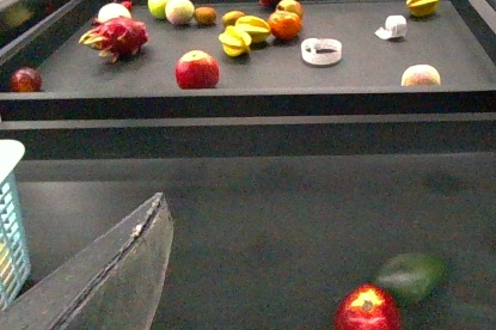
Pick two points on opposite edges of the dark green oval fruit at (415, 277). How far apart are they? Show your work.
Physical size ≈ 5.9 cm
Edges: (393, 258), (432, 292)
Size in pixels = sqrt((432 - 393)^2 + (292 - 258)^2) = 52 px
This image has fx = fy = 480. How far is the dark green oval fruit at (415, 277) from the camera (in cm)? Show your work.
Depth = focal length * physical size / size in pixels = 480 * 5.9 / 52 = 54.5 cm
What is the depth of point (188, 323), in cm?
57.2
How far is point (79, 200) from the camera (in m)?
0.763
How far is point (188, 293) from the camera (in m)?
0.609
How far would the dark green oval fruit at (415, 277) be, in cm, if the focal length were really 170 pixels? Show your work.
Depth = focal length * physical size / size in pixels = 170 * 5.9 / 52 = 19.3 cm
